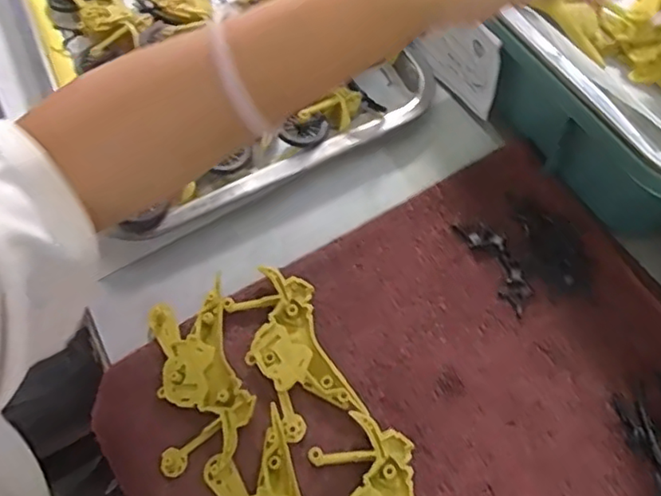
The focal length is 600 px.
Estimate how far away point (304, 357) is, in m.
0.348
